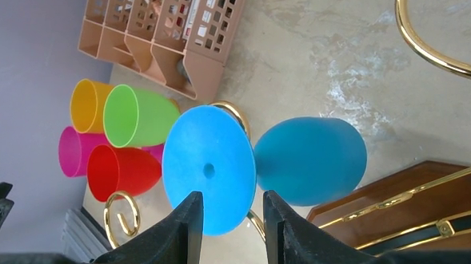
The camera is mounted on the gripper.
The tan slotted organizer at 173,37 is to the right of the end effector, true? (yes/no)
no

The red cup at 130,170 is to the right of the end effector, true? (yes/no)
no

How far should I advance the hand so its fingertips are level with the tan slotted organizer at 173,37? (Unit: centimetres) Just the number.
40.5

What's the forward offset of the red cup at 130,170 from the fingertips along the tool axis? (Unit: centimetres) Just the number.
18.4

